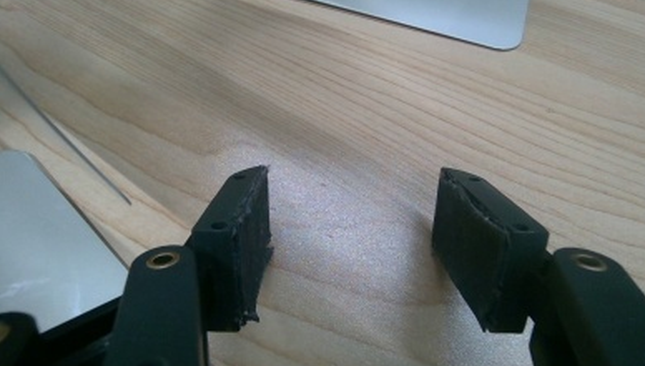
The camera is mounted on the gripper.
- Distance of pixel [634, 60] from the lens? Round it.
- Around 15cm.
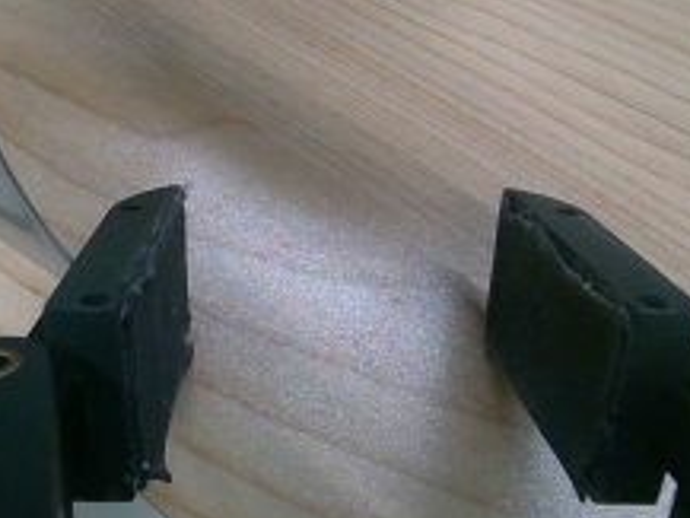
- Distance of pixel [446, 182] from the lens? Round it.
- Around 12cm.
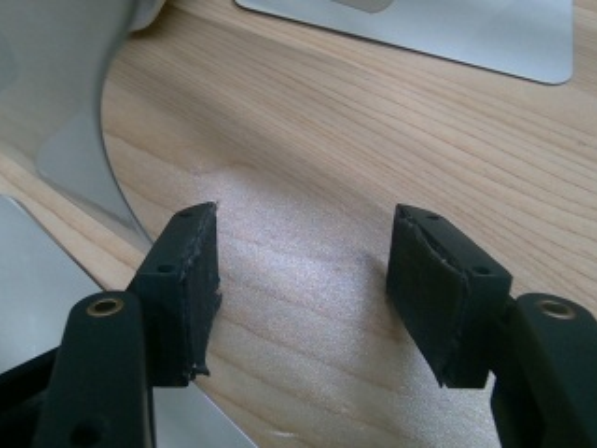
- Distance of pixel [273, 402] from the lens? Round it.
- Around 9cm.
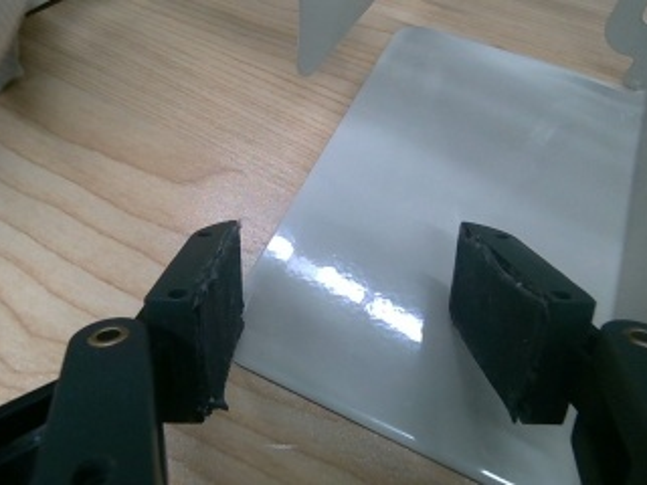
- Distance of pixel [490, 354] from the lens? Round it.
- Around 8cm.
